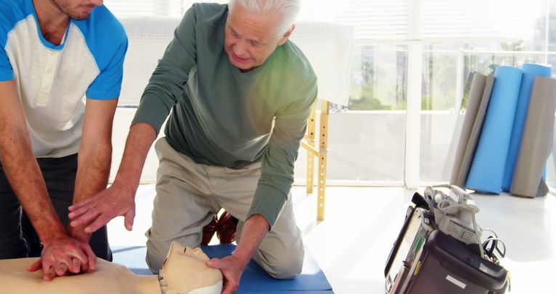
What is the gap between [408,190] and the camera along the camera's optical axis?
13.5 feet

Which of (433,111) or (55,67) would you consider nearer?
(55,67)

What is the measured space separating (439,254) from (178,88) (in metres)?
0.87

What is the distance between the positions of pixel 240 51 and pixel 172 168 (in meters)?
0.69

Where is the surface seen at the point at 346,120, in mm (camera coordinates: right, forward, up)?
(428, 4304, 169)

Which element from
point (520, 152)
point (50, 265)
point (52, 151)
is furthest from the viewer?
point (520, 152)

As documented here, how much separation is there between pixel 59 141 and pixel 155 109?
448 mm

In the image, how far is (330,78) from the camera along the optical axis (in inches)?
128

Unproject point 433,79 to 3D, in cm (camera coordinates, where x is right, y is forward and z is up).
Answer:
(95, 420, 41)

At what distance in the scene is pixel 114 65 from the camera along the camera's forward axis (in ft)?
6.31

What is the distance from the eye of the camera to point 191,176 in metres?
2.37

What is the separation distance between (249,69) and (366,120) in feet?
7.77

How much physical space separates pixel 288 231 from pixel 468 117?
2082mm

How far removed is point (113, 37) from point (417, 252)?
3.49 ft

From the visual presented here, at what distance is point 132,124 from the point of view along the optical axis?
1833 mm

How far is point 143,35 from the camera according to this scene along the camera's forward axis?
3250mm

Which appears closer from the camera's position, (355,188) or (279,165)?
(279,165)

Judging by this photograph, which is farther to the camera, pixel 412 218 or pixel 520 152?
pixel 520 152

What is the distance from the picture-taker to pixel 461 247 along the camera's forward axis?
1891 millimetres

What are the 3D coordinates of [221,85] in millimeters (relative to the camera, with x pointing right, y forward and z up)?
(-173, 2085, 186)

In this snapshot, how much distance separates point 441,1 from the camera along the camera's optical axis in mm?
4040

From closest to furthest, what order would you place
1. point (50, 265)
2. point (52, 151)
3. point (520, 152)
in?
point (50, 265) < point (52, 151) < point (520, 152)

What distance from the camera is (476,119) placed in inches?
157
